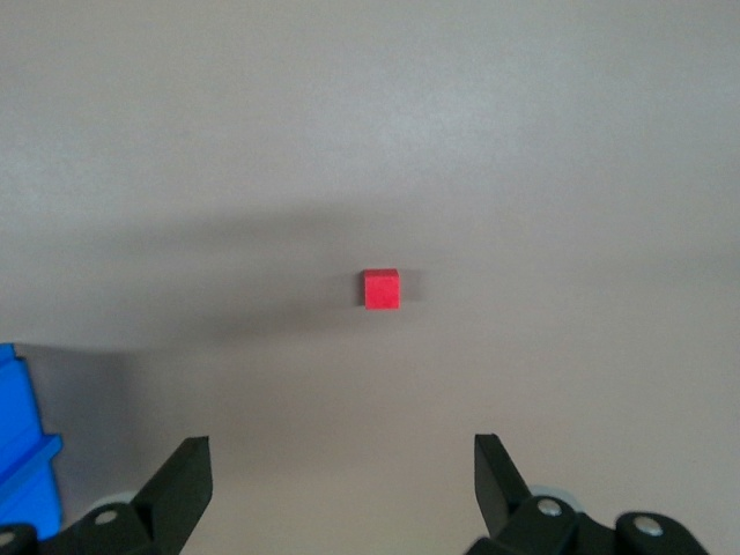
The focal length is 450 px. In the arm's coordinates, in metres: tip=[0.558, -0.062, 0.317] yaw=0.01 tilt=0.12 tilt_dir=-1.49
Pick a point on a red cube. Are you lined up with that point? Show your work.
Red cube: pixel (382, 282)
Where the gripper would land: (356, 264)
Gap right in the picture ≈ 0.026 m
Gap up in the picture ≈ -0.011 m
Picture right, in the arm's axes = (cos(yaw), sin(yaw)) = (cos(0.01), sin(0.01)) = (1.000, 0.010)
Picture up, in the arm's axes = (-sin(yaw), cos(yaw)) = (-0.010, 1.000)
Move = gap right × picture right + gap up × picture up = 0.026 × (1.000, 0.010) + (-0.011) × (-0.010, 1.000) = (0.026, -0.011) m
New position = tip + move = (0.558, -0.062) + (0.026, -0.011) = (0.584, -0.073) m
Length of the move = √(0.026² + (-0.011)²) = 0.028 m
Lined up (within 0.02 m)? 0.028 ≥ 0.02, so no
